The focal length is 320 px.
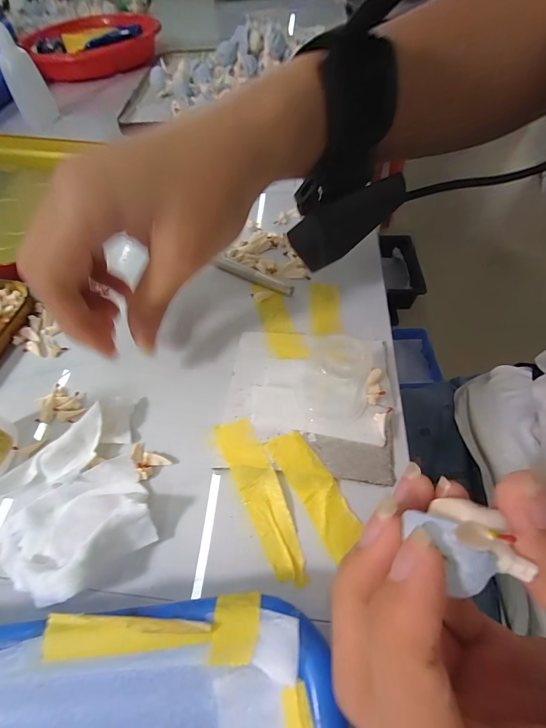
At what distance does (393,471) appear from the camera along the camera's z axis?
0.519 ft

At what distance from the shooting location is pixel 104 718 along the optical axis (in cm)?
9.5

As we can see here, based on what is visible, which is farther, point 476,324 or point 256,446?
point 476,324

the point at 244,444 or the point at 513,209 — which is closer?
the point at 244,444

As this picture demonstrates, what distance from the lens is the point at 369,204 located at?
0.672ft

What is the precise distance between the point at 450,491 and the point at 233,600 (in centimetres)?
8.2

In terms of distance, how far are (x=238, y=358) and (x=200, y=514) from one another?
0.10 m

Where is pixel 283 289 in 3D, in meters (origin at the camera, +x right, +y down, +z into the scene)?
(0.005, -0.048, 0.236)

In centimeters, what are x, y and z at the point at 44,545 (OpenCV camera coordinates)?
(-10.9, 8.7, 13.1)

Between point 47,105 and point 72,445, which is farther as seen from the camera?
point 47,105

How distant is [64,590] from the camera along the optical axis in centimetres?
10.6

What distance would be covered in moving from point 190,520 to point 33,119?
21.56 inches

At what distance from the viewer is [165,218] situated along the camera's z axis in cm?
13.6

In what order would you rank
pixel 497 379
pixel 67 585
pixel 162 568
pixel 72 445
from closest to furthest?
pixel 67 585
pixel 162 568
pixel 72 445
pixel 497 379

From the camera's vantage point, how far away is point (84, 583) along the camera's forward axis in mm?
110

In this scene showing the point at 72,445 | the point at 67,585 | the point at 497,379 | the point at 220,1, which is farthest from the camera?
the point at 220,1

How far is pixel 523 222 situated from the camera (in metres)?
1.69

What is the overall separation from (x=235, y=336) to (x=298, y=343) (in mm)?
41

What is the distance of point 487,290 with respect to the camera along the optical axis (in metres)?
1.64

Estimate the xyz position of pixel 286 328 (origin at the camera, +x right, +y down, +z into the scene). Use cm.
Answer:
(0.7, -2.0, 21.7)

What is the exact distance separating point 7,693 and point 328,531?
0.14 metres

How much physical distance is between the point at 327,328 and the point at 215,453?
0.11m

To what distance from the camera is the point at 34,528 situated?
0.14m
